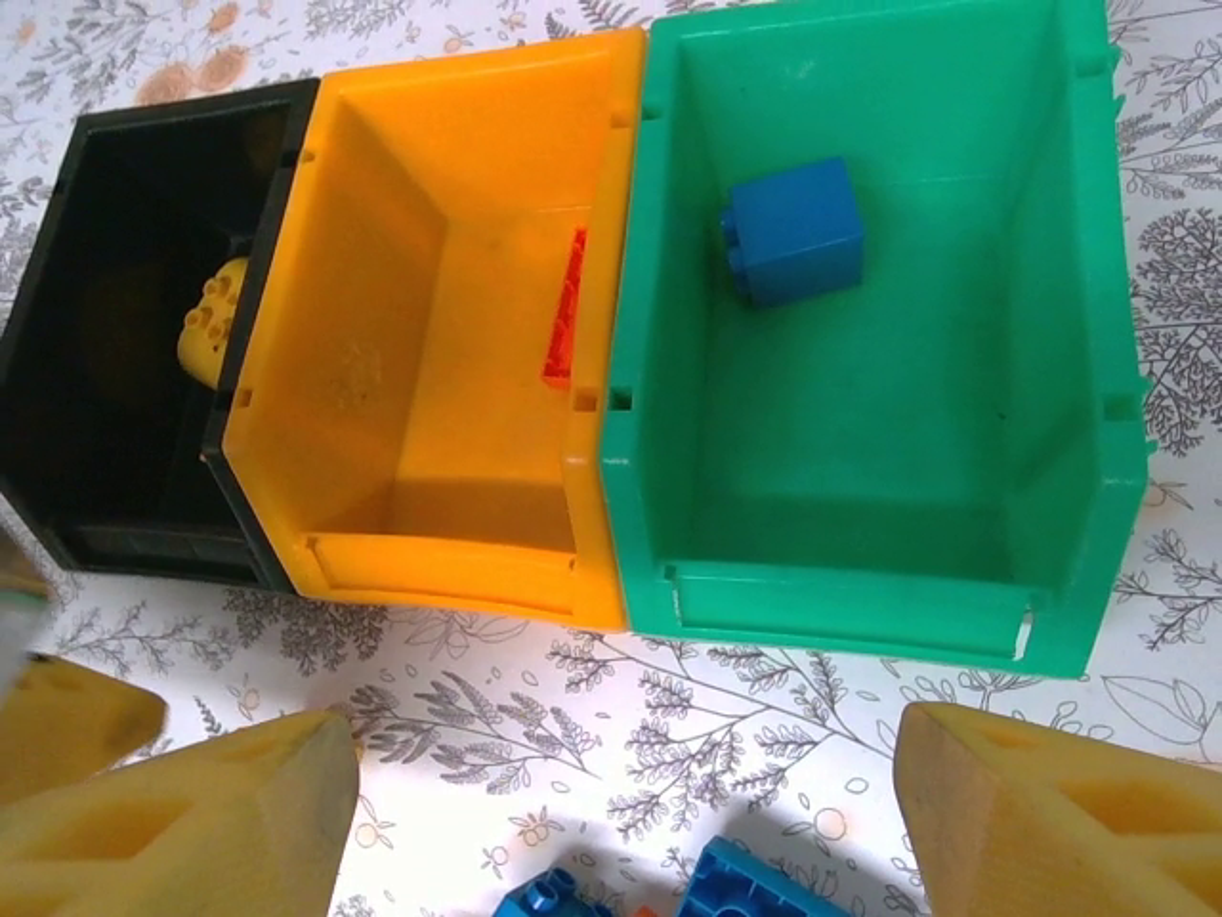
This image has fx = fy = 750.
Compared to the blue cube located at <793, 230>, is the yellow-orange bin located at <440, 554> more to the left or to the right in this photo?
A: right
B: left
B
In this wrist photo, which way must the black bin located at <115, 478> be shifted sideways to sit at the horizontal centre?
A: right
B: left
A
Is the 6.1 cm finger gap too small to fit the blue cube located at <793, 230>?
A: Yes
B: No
B
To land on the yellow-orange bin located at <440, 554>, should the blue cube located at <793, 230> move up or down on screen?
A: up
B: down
B
